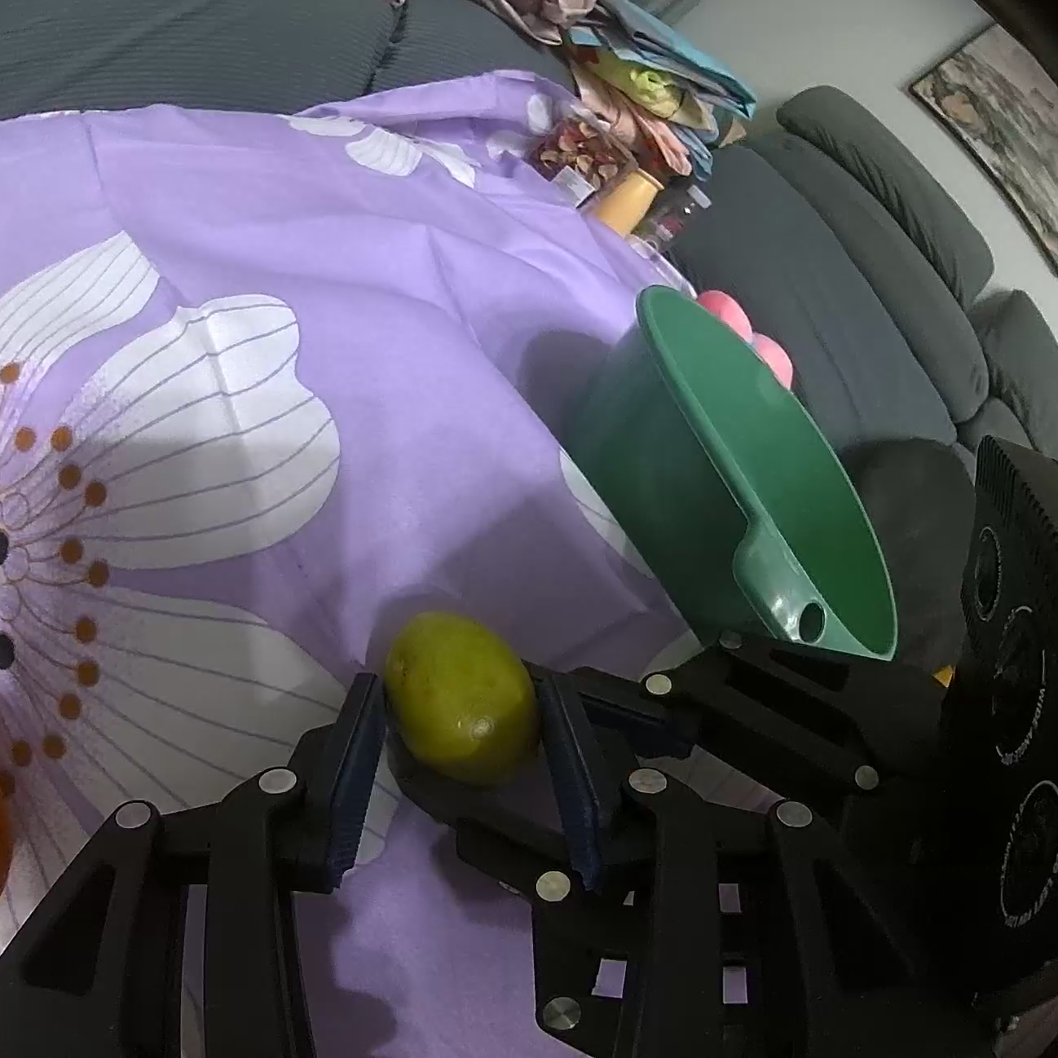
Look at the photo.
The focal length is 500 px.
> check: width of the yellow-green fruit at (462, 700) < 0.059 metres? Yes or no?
yes
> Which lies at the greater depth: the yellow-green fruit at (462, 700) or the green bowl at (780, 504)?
green bowl
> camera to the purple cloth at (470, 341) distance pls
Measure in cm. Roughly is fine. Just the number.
17
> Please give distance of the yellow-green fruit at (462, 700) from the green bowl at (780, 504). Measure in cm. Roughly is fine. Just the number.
27
